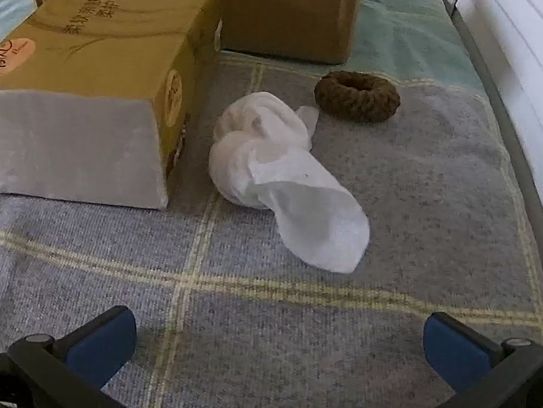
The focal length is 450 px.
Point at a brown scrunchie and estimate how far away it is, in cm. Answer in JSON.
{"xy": [355, 96], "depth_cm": 20.9}
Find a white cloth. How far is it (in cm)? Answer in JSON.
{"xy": [261, 162], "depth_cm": 16.1}
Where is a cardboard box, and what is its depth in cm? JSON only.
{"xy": [81, 107], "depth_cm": 14.6}
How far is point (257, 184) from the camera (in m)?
0.155
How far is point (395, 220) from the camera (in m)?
0.187
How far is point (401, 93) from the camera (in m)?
0.247
